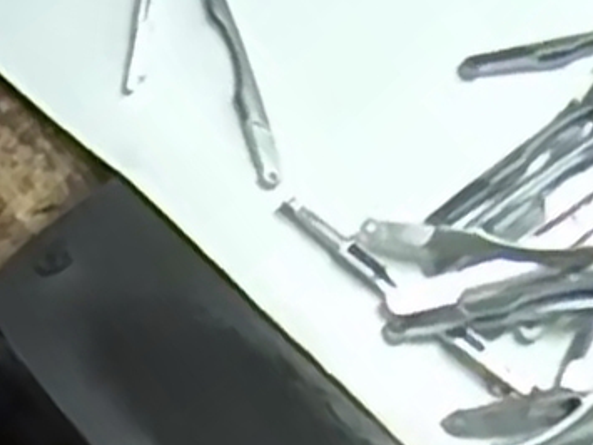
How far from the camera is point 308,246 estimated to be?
33.7 centimetres

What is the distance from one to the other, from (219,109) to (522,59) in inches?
3.60

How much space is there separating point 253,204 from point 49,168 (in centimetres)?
6.0

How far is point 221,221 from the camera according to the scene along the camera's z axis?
0.34 m

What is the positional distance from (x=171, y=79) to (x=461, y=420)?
0.423 feet

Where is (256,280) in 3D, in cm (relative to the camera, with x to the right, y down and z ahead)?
(-1.1, 1.5, 32.9)

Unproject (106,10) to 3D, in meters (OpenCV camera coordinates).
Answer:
(-0.057, -0.064, 0.369)

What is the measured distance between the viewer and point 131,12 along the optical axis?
0.37 meters

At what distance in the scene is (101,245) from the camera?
1.076 feet

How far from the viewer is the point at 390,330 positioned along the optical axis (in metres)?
0.33

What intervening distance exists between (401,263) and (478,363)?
3.3 centimetres

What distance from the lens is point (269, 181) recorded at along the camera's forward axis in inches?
13.64

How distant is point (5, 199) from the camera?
34.6 cm

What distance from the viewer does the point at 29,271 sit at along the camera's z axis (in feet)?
1.07

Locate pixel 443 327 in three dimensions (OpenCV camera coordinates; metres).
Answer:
(0.038, 0.027, 0.326)

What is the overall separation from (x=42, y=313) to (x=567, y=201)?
146mm

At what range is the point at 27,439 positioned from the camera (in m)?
0.43
